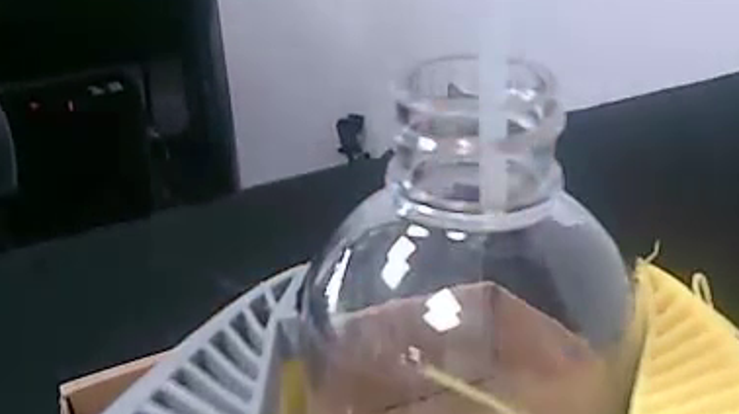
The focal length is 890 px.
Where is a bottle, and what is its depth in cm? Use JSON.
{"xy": [438, 293], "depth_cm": 10.3}
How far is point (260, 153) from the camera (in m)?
1.936
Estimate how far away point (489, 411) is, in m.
0.102
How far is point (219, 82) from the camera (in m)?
1.841
